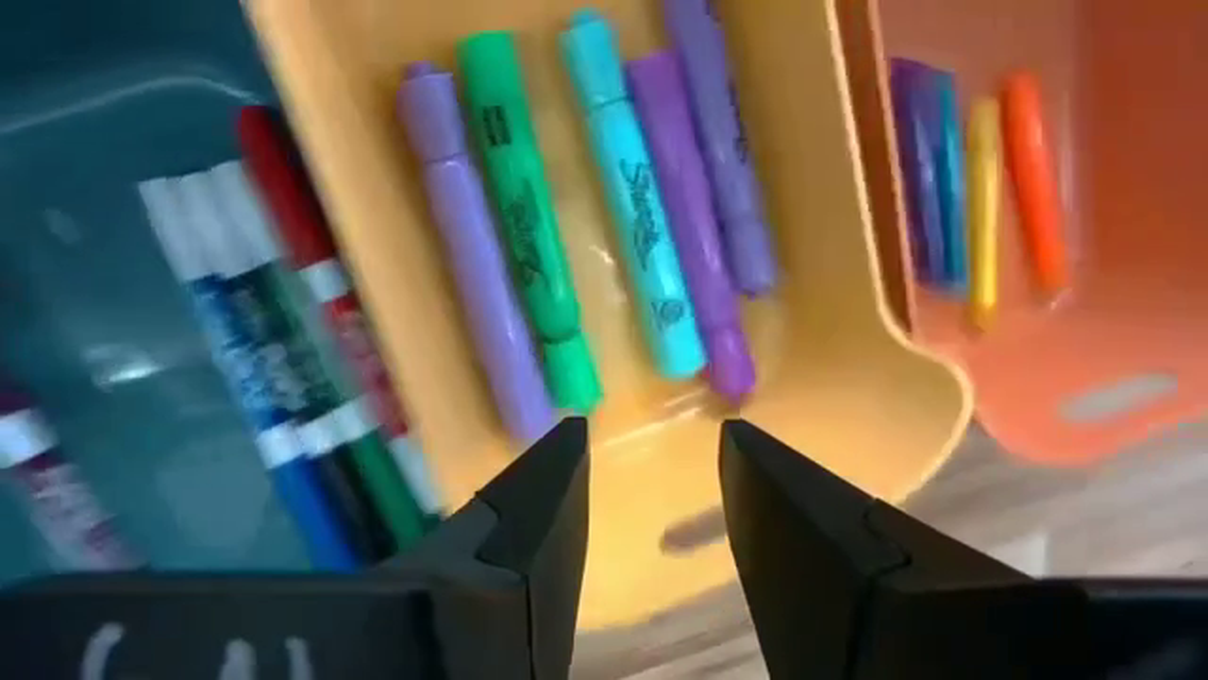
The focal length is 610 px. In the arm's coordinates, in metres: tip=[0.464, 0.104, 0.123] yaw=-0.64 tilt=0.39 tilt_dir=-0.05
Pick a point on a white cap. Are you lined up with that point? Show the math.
White cap: pixel (161, 201)
Where the gripper would land: (544, 363)
Error right in the picture ≈ -0.110 m
Error up in the picture ≈ 0.052 m
Picture right, in the arm's axes = (cos(yaw), sin(yaw)) = (cos(-0.64), sin(-0.64)) = (0.802, -0.597)
Picture up, in the arm's axes = (-sin(yaw), cos(yaw)) = (0.597, 0.802)
Move = error right · picture right + error up · picture up = -0.110 · (0.802, -0.597) + 0.052 · (0.597, 0.802) = (-0.057, 0.107) m
New position = tip + move = (0.464, 0.104) + (-0.057, 0.107) = (0.407, 0.211) m
Distance to move = √((-0.057)² + 0.107²) = 0.121 m
Lined up (within 0.02 m)? 0.121 ≥ 0.02, so no
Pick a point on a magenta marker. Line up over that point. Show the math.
Magenta marker: pixel (429, 114)
Where the gripper would land: (544, 363)
Error right in the picture ≈ -0.034 m
Error up in the picture ≈ 0.077 m
Picture right, in the arm's axes = (cos(yaw), sin(yaw)) = (cos(-0.64), sin(-0.64)) = (0.802, -0.597)
Picture up, in the arm's axes = (-sin(yaw), cos(yaw)) = (0.597, 0.802)
Move = error right · picture right + error up · picture up = -0.034 · (0.802, -0.597) + 0.077 · (0.597, 0.802) = (0.019, 0.082) m
New position = tip + move = (0.464, 0.104) + (0.019, 0.082) = (0.483, 0.186) m
Distance to move = √(0.019² + 0.082²) = 0.084 m
Already lined up (within 0.02 m)? 0.084 ≥ 0.02, so no
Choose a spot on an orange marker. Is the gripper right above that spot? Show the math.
Orange marker: pixel (1029, 159)
Where the gripper would land: (544, 363)
Error right in the picture ≈ 0.205 m
Error up in the picture ≈ 0.076 m
Picture right, in the arm's axes = (cos(yaw), sin(yaw)) = (cos(-0.64), sin(-0.64)) = (0.802, -0.597)
Picture up, in the arm's axes = (-sin(yaw), cos(yaw)) = (0.597, 0.802)
Move = error right · picture right + error up · picture up = 0.205 · (0.802, -0.597) + 0.076 · (0.597, 0.802) = (0.210, -0.061) m
New position = tip + move = (0.464, 0.104) + (0.210, -0.061) = (0.674, 0.043) m
Distance to move = √(0.210² + (-0.061)²) = 0.219 m
Lined up (within 0.02 m)? 0.219 ≥ 0.02, so no
